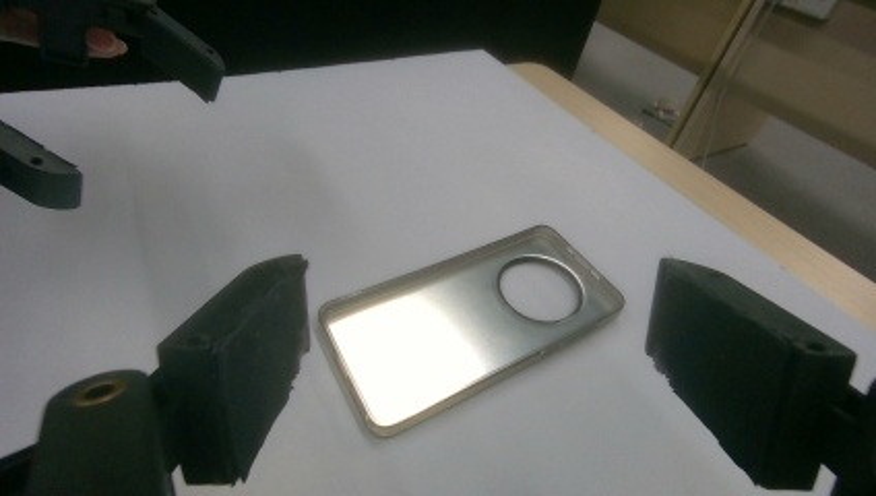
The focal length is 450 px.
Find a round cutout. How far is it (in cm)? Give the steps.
Position in the image: (540, 288)
Edge pixels: (501, 290), (581, 290)
Span in pixels = 581 - 501 = 80 px
Physical span ≈ 5.3 cm
Depth = focal length * physical span / span in pixels = 450 * 5.3 / 80 = 29.8 cm
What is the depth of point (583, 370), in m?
0.240
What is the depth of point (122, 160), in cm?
31.5
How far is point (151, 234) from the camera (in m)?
0.270
